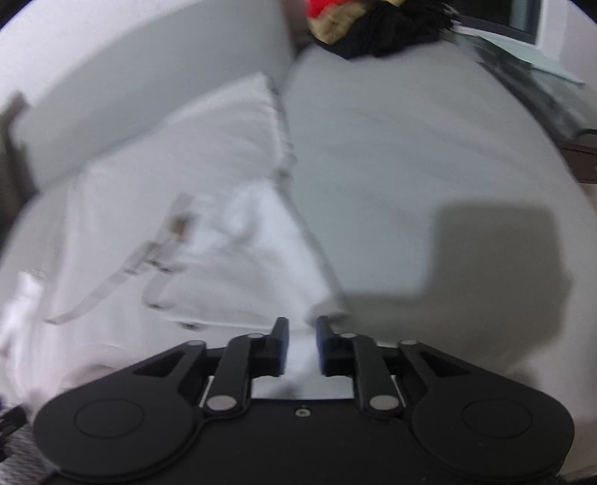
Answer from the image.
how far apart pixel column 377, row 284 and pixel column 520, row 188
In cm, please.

14.4 centimeters.

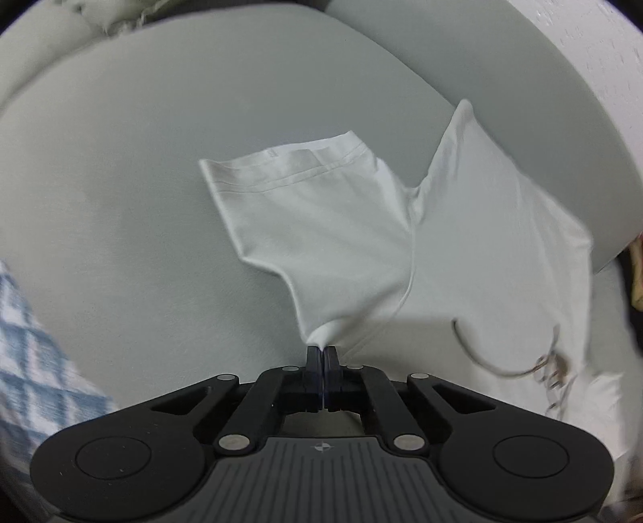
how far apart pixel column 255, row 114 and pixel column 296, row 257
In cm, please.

14.6 centimeters.

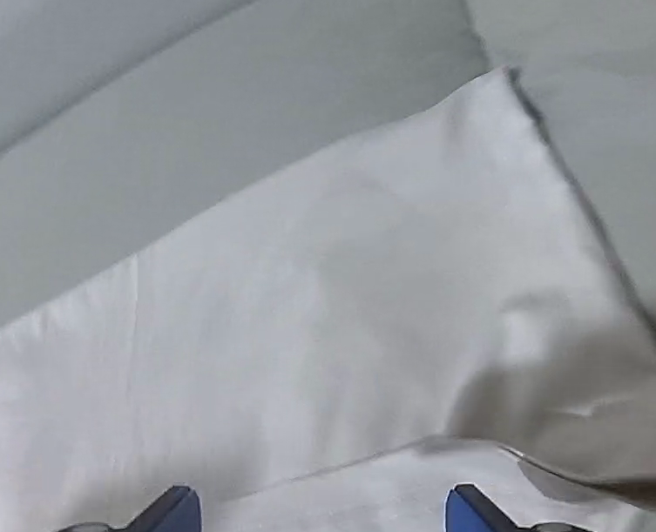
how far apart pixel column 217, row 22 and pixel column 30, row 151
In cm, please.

21.8 centimeters.

